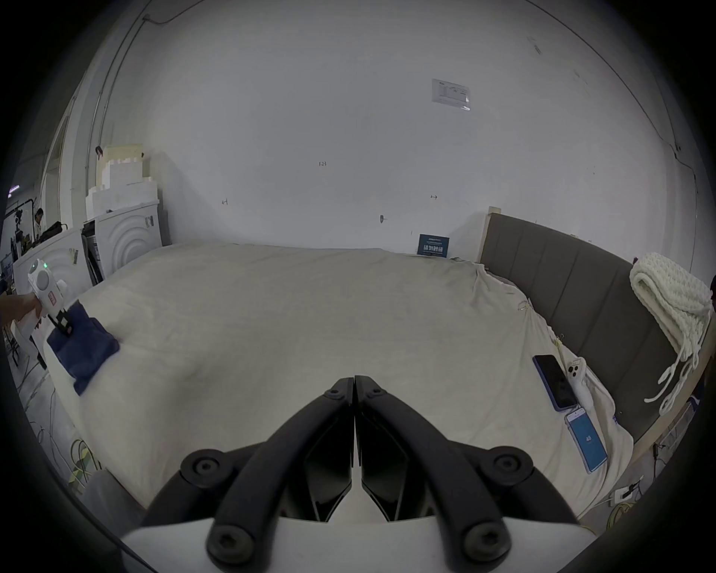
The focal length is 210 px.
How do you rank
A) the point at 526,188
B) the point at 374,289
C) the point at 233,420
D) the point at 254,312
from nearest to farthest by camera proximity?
the point at 233,420, the point at 254,312, the point at 374,289, the point at 526,188

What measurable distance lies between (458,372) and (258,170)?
51.92 inches

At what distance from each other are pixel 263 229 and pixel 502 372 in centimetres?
130.1

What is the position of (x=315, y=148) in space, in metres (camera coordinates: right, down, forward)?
(-0.231, -0.737, 0.962)

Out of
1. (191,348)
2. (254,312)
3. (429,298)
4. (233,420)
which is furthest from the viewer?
(429,298)

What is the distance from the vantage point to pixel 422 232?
112.2cm

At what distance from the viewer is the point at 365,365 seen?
0.394 metres

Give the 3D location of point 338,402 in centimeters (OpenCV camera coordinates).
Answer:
(-0.8, 4.8, 7.9)

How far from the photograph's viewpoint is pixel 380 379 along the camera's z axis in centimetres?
36.6

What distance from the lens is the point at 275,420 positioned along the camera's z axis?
0.270 m

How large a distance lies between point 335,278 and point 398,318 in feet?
0.974

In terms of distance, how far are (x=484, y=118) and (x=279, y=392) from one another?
1.485m

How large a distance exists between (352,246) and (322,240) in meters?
0.172

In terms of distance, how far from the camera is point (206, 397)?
0.273m

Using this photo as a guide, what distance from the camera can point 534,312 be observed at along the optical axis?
52.6cm

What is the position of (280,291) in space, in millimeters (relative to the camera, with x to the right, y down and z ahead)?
(-242, 13, 630)

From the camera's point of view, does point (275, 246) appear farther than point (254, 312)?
Yes

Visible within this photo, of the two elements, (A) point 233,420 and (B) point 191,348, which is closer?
(A) point 233,420

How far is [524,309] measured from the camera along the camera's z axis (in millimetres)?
568

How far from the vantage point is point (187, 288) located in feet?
1.900

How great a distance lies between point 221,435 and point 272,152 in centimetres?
126.4

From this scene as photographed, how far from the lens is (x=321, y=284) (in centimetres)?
69.7

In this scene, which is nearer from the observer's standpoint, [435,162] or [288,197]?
[435,162]
